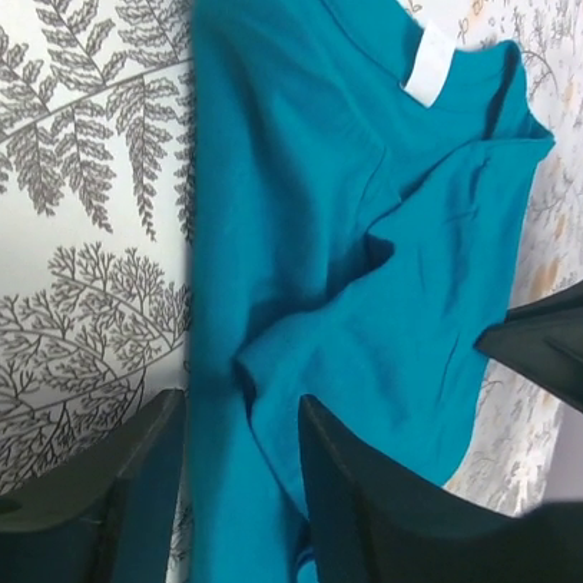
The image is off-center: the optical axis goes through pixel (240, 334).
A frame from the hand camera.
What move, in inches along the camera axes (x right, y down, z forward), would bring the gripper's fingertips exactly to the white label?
(2.8, -4.8, 2.1)
